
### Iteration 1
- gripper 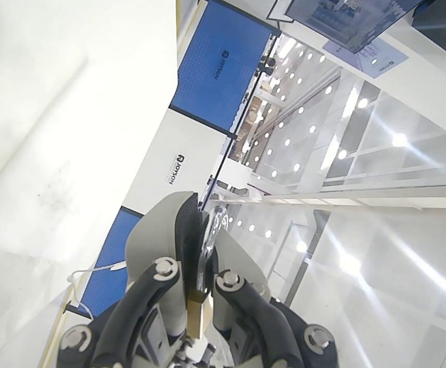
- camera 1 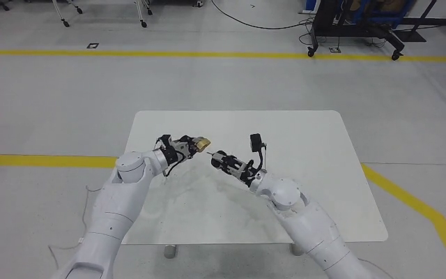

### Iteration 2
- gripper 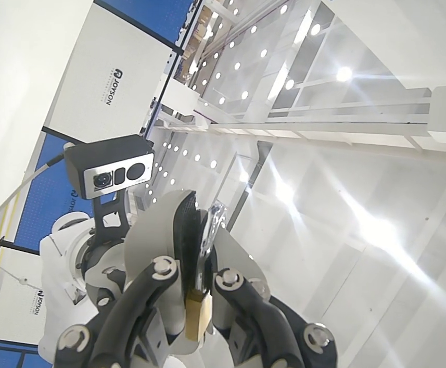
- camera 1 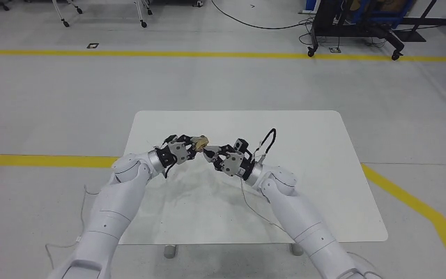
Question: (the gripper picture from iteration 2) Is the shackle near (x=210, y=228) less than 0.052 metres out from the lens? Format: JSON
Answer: {"answer": false}

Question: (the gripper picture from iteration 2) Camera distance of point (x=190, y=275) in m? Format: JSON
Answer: {"answer_m": 0.1}

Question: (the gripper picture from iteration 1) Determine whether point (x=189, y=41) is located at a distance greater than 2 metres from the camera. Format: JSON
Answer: {"answer": true}

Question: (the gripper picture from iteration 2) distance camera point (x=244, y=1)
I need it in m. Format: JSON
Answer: {"answer_m": 5.6}

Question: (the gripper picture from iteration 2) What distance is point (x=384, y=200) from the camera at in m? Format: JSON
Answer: {"answer_m": 4.3}

